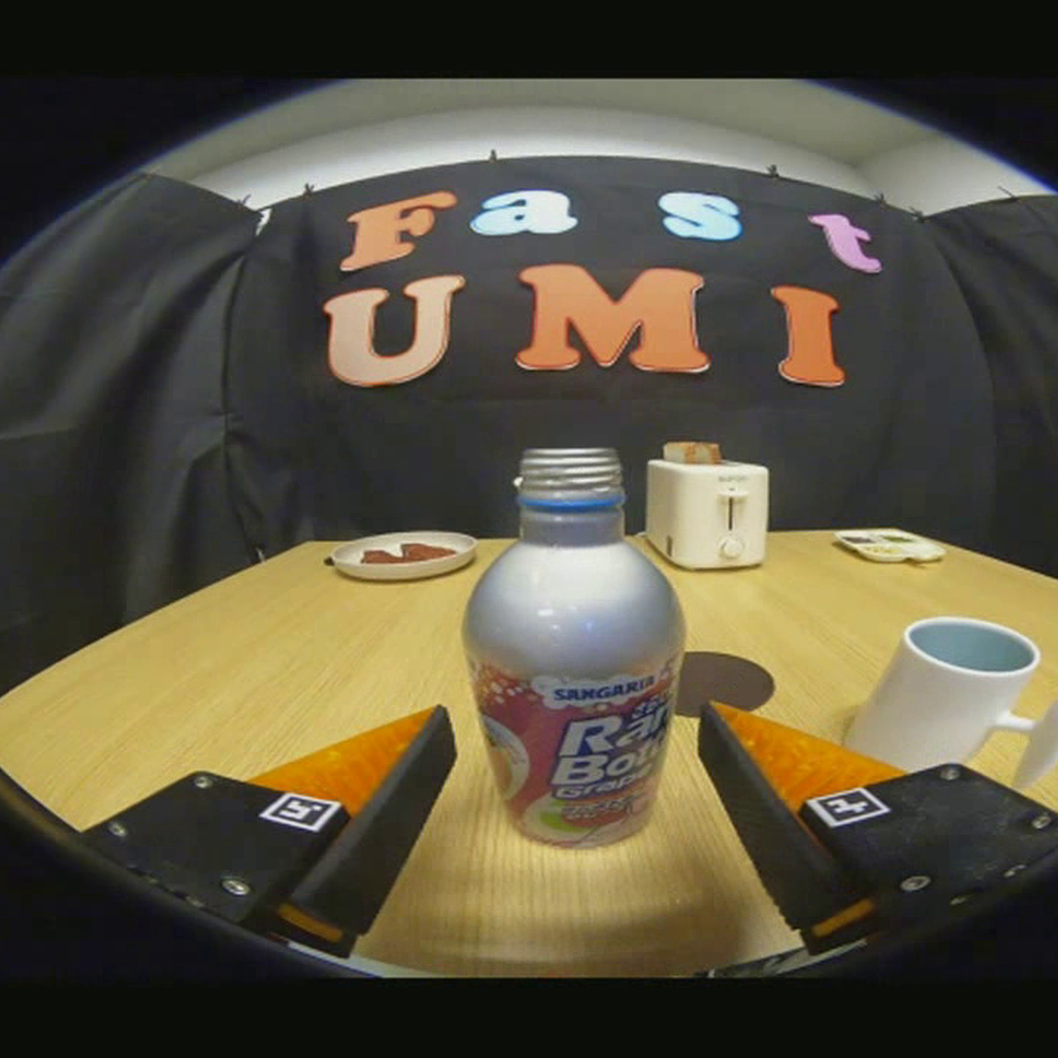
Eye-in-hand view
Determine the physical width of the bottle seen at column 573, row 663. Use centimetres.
Maybe 6.4 centimetres.
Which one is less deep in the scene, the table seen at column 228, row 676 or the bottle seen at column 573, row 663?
The nearer one is the bottle.
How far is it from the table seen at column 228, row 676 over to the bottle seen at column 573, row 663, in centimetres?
~32.1 centimetres
